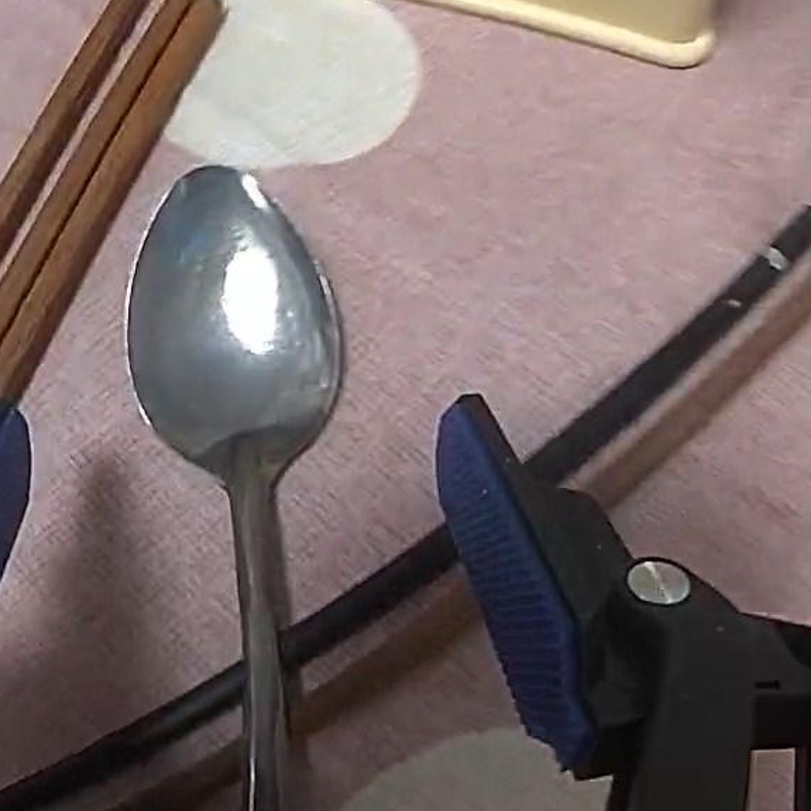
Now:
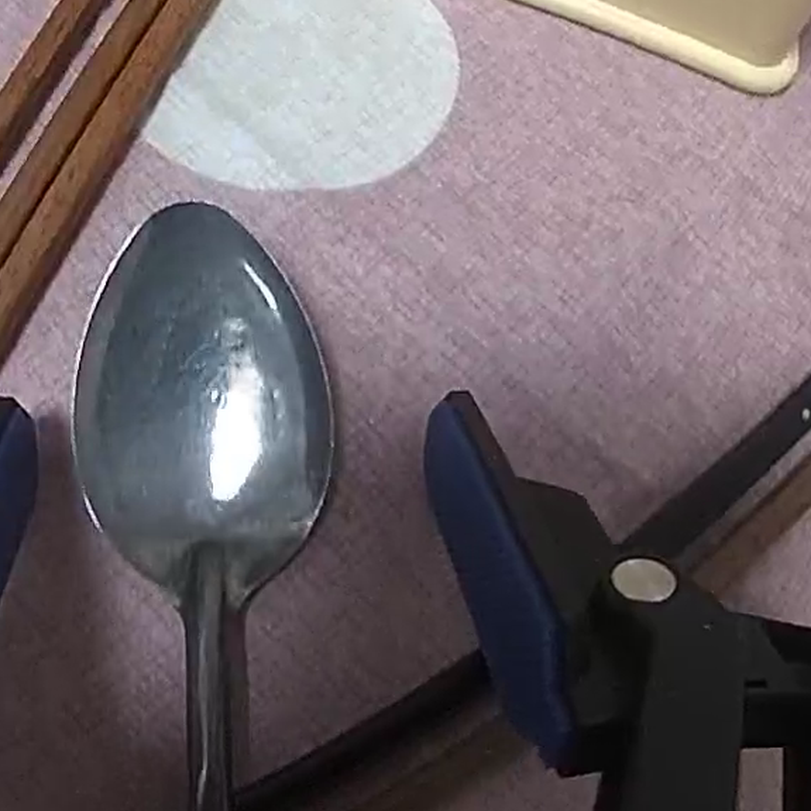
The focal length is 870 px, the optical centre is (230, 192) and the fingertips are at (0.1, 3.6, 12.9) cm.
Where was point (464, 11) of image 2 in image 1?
[421, 23]
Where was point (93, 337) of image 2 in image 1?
[138, 281]
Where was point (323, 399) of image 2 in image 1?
[328, 319]
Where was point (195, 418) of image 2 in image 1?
[226, 335]
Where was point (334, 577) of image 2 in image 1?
[349, 454]
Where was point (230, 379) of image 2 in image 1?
[252, 304]
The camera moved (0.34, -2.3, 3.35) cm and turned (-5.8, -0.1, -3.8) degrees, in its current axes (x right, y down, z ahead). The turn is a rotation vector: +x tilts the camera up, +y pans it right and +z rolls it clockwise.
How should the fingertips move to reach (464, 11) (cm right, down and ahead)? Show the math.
Match in image 1: (421, 23)
Lens distortion: small
With the camera's turn undone = (421, 23) rotated by (5.8, 0.1, 3.8) degrees = (441, -57)
Parallax in y = -57 - 11 = -68 px
Pixels from centre = -57 - 192 = -249 px
Depth = (focal length × move down - pixels from centre × move ahead) / parallax = (870 × (-2.3) - (-249) × 3.35) / (-68) = (-2001 - (-834.15)) / (-68) = -1166.85 / (-68) = 17.2 cm
Right of the camera ≈ 4.8 cm
Down from the camera ≈ -3.7 cm
From the fingertips = (right, down, depth) - fingertips = (4.8, -3.7, 17.2) - (0.1, 3.6, 12.9) = (4.7, -7.3, 4.3) cm
Would the fingertips close on that exact spot? no
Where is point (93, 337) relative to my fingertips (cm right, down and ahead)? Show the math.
Match in image 1: (138, 281)
Lens distortion: small
With the camera's turn undone = (138, 281) rotated by (5.8, 0.1, 3.8) degrees = (137, 186)
Parallax in y = 186 - 337 = -151 px
Pixels from centre = 186 - 192 = -6 px
Depth = (focal length × move down - pixels from centre × move ahead) / parallax = (870 × (-2.3) - (-6) × 3.35) / (-151) = (-2001 - (-20.1)) / (-151) = -1980.9 / (-151) = 13.1 cm
Right of the camera = (x - centre x) × depth / focal length = (93 - 230) × 13.1 / 870 = -2.1 cm
Down from the camera = (y - centre y) × depth / focal length = (337 - 192) × 13.1 / 870 = 2.2 cm
From the fingertips = (right, down, depth) - fingertips = (-2.1, 2.2, 13.1) - (0.1, 3.6, 12.9) = (-2.2, -1.4, 0.2) cm
Would the fingertips close on that exact spot? maybe
